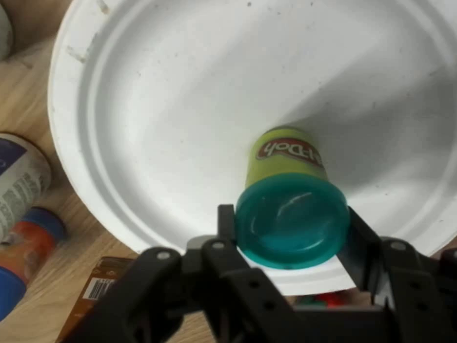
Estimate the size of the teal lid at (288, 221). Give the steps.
True size ≈ 4.6 cm
Edges: (235, 221), (349, 221)
Apparent size = 349 − 235 = 114 px
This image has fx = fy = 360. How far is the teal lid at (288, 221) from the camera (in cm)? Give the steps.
Depth = focal length × true size ÷ apparent size = 360 × 4.6 ÷ 114 = 14.5 cm
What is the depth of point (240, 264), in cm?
11.3
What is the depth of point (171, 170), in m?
0.206
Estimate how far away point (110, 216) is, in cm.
21.1
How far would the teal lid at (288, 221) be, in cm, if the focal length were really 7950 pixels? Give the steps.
Depth = focal length × true size ÷ apparent size = 7950 × 4.6 ÷ 114 = 320.8 cm
